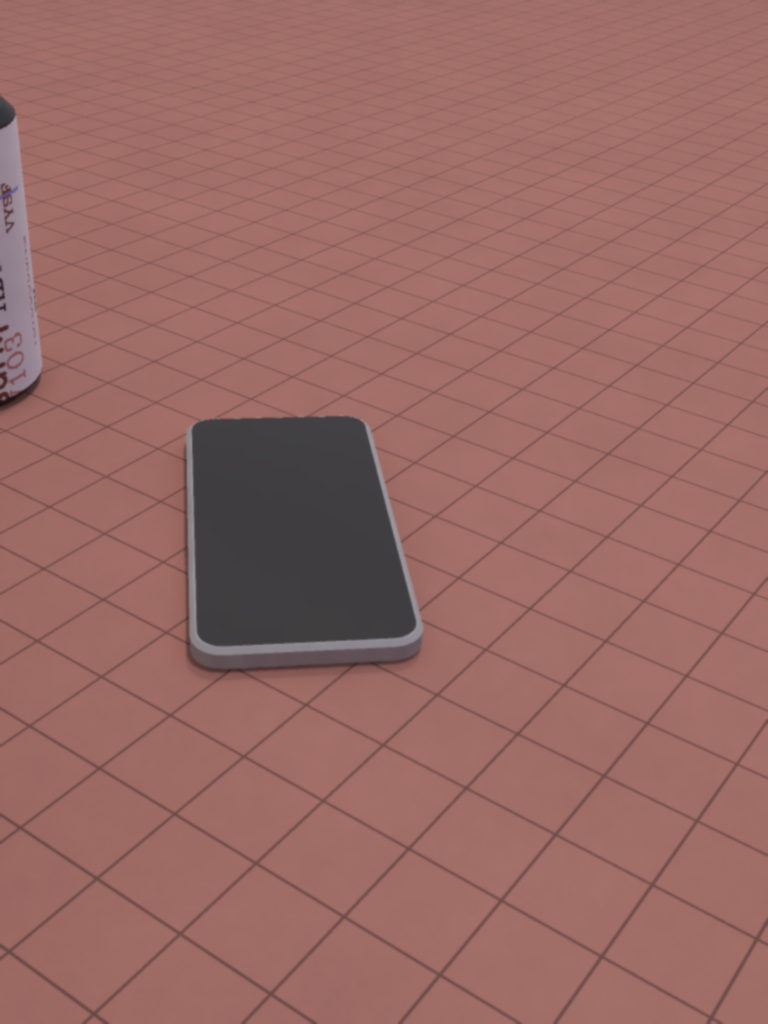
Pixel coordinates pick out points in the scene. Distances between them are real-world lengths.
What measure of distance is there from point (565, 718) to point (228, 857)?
0.342 feet

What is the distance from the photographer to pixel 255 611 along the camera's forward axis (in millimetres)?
383

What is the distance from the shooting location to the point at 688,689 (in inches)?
14.73

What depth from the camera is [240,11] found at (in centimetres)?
115.4

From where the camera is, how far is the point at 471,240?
683mm

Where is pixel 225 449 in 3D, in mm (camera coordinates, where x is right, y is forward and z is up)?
(-57, 464, 22)

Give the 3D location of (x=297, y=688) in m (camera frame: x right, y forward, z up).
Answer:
(-0.025, 0.366, -0.050)

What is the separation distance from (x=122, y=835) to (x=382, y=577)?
12.1 cm

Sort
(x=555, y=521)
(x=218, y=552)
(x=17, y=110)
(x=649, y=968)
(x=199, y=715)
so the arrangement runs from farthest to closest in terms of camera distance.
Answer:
1. (x=17, y=110)
2. (x=555, y=521)
3. (x=218, y=552)
4. (x=199, y=715)
5. (x=649, y=968)

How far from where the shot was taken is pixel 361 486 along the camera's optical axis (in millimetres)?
447

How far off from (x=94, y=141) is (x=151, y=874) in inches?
23.64

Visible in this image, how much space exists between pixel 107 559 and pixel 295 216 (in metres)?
0.338

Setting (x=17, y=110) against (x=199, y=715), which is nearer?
(x=199, y=715)

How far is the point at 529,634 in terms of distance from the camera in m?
0.393

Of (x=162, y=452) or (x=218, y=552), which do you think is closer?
(x=218, y=552)

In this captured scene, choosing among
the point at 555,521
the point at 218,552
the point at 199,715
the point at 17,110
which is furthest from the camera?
the point at 17,110

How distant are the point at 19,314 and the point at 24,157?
1.047 ft

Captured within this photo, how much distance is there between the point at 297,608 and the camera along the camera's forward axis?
0.385 meters

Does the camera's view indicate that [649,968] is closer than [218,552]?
Yes

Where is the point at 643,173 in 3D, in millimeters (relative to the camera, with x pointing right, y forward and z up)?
(160, 797, 209)

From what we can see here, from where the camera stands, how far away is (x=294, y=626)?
377 mm

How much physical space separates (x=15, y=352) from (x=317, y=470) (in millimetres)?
132

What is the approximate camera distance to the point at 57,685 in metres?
0.363
